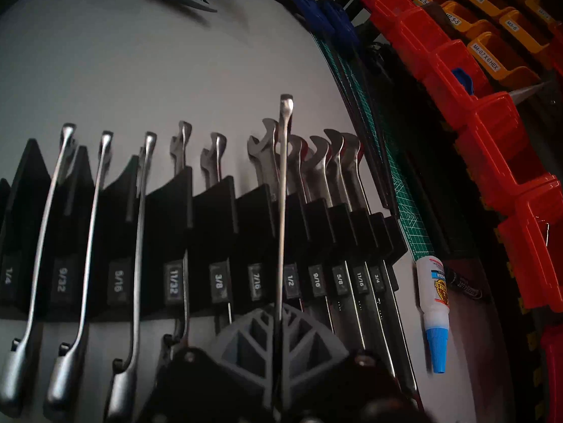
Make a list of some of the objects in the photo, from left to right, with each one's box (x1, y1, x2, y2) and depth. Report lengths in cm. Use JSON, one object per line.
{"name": "green cutting mat", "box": [314, 36, 434, 260], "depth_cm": 26.9}
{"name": "red plastic bin", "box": [384, 7, 450, 81], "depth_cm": 30.0}
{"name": "white glue bottle", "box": [416, 256, 449, 373], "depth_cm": 20.9}
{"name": "red plastic bin", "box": [422, 40, 493, 130], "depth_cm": 23.3}
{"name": "red plastic bin", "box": [456, 92, 556, 216], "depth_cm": 19.6}

